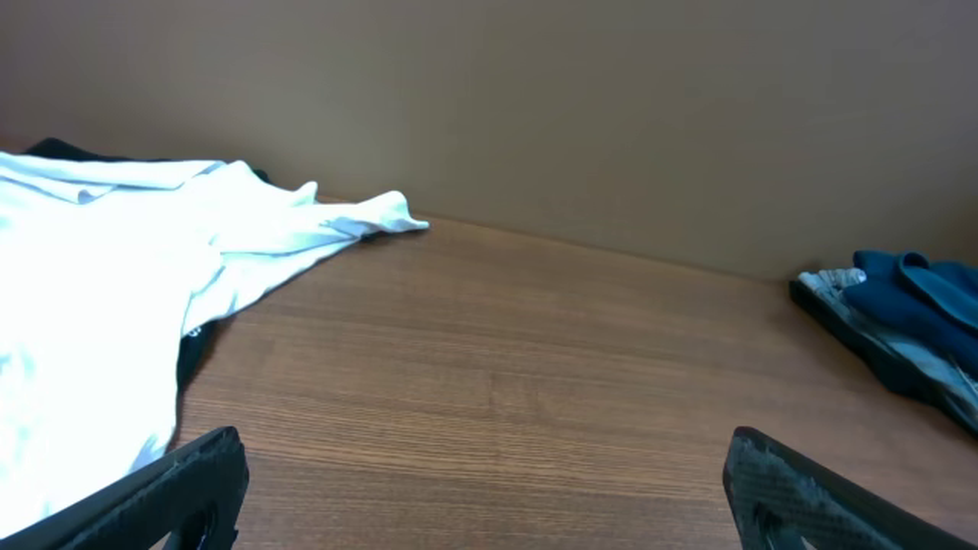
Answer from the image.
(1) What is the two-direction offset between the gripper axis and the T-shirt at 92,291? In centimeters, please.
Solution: It's 27.3 centimeters to the left and 8.5 centimeters down.
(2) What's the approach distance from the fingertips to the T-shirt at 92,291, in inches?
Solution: Looks like 8.9 inches.
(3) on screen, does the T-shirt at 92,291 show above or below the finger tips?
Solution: The T-shirt at 92,291 appears above the finger tips in the image.
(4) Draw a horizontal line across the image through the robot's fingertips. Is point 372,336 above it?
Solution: Yes.
